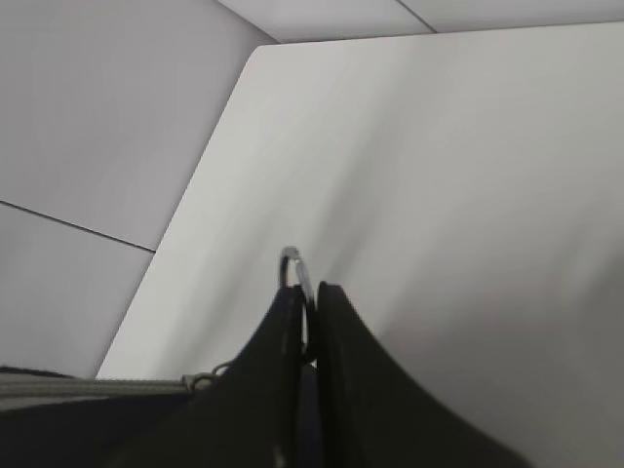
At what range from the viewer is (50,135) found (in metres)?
0.628

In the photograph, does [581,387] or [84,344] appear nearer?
[581,387]

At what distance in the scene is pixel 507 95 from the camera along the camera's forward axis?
10.03 inches

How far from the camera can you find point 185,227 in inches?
24.99

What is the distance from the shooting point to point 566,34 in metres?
0.236

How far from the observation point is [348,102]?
15.48 inches

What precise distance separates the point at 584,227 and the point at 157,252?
61.5cm

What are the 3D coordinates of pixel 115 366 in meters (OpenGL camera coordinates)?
(-0.274, -0.207, -0.663)

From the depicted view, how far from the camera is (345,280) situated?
0.306 meters

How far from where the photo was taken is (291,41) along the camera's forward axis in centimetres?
63.9

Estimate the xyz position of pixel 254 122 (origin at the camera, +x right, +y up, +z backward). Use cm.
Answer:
(-7.0, 11.0, -56.3)

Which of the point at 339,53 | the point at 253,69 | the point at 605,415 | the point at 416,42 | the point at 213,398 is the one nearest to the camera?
the point at 213,398

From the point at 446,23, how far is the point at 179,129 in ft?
1.552

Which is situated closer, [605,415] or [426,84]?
[605,415]

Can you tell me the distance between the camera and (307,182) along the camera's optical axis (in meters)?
0.402

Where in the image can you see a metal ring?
(297,282)

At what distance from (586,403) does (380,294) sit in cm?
12.2

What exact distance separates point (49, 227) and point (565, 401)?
2.184ft
